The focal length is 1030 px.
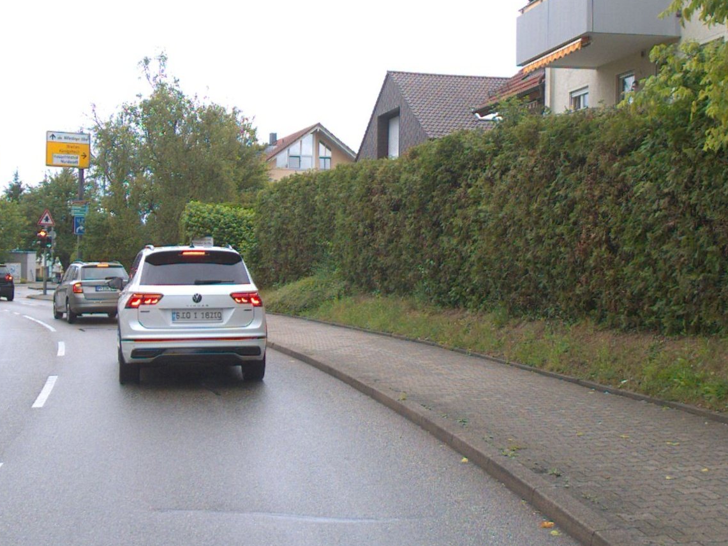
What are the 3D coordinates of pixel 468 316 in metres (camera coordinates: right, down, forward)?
(1.68, 0.67, 16.72)

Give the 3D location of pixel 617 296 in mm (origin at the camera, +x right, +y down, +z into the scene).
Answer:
(2952, 267, 12238)

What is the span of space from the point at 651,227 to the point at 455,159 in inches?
241

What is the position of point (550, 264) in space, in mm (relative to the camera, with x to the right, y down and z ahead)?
(2455, -112, 13760)

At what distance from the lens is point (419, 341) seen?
55.9 ft

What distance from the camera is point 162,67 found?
45.7 meters

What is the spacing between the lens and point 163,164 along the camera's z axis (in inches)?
1748

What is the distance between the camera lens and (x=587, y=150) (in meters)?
12.8

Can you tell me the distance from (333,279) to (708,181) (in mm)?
15730

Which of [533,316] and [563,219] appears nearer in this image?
[563,219]

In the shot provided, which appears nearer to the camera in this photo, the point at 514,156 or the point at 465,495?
the point at 465,495

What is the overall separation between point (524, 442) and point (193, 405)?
4.30 metres

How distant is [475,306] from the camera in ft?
55.8

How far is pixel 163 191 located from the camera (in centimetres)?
4327

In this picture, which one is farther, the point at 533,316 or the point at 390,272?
the point at 390,272

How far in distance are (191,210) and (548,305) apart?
957 inches

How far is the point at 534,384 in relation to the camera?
1148 centimetres

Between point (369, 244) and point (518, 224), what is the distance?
7741 mm

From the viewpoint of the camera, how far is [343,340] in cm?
1751

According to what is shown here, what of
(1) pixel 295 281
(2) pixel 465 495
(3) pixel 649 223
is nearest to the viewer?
(2) pixel 465 495

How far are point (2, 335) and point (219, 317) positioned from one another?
35.7ft

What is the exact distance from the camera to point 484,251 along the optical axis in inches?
633

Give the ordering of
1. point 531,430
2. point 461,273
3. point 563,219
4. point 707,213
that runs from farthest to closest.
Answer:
point 461,273 → point 563,219 → point 707,213 → point 531,430
